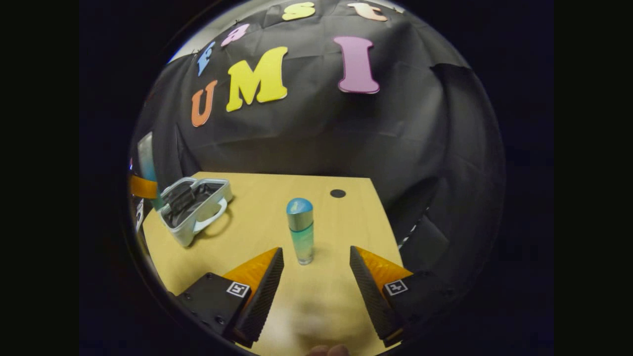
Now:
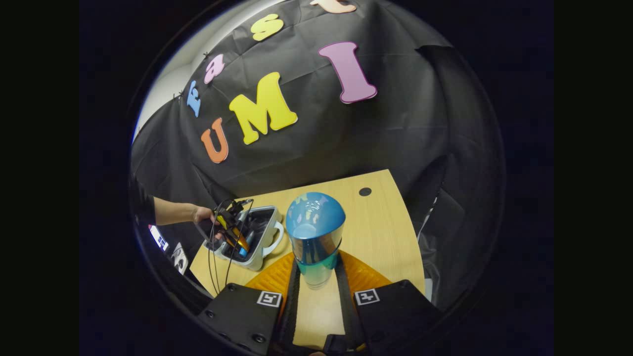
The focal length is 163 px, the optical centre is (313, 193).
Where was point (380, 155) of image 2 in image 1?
[364, 161]
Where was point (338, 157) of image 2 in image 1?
[320, 149]
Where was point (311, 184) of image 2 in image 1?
[281, 173]
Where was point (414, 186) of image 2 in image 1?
[396, 204]
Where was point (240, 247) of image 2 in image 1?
[178, 214]
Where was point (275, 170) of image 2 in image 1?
[248, 147]
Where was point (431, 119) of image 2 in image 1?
[433, 134]
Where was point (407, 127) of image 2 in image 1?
[405, 135]
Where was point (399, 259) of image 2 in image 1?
hidden
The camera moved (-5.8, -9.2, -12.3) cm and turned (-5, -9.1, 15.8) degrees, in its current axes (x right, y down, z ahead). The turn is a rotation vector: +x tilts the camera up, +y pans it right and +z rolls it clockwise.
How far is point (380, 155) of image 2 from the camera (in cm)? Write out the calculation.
In image 1: (364, 161)
Lens distortion: too large to triangulate
Estimated depth ≈ 73.8 cm
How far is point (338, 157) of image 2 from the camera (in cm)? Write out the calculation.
In image 1: (320, 149)
Lens distortion: too large to triangulate
Estimated depth ≈ 78.5 cm
